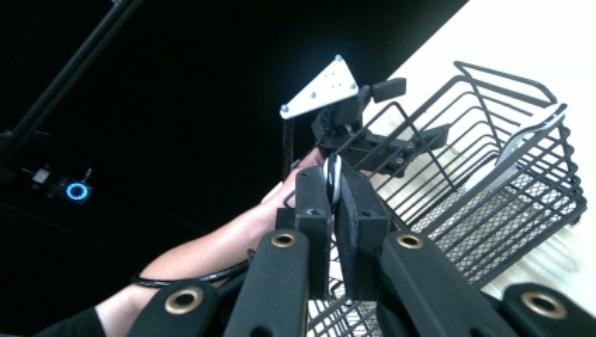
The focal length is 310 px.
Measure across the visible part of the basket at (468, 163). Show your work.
Real span ≈ 13.1 cm
Opposite edges: (430, 97), (533, 246)
Apparent span = √((533 - 430)² + (246 - 97)²) = 181 px
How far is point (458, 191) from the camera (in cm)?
31.0
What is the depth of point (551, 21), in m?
0.353
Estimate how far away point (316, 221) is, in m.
0.077
